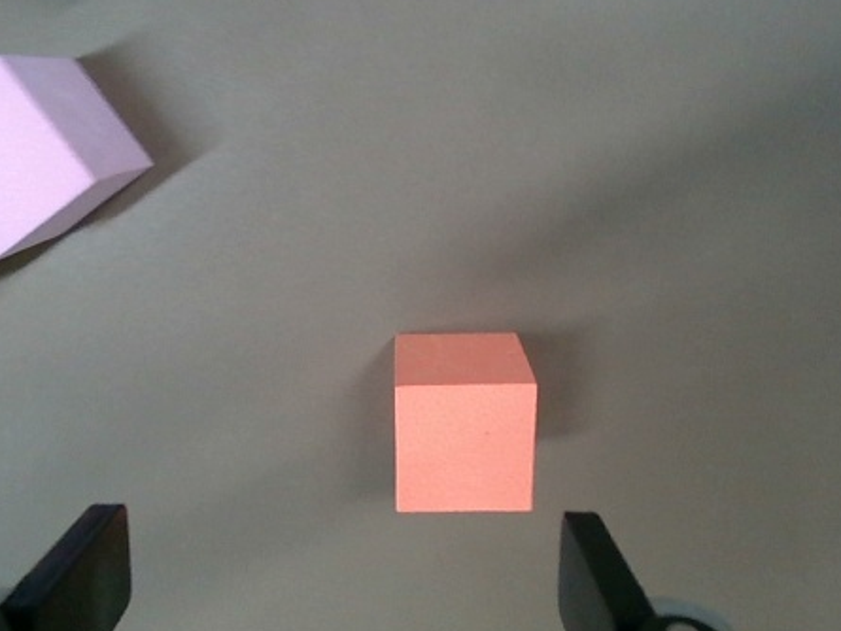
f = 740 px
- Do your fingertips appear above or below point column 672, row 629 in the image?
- above
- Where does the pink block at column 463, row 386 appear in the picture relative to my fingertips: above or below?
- above
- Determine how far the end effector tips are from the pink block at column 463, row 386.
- 146 mm
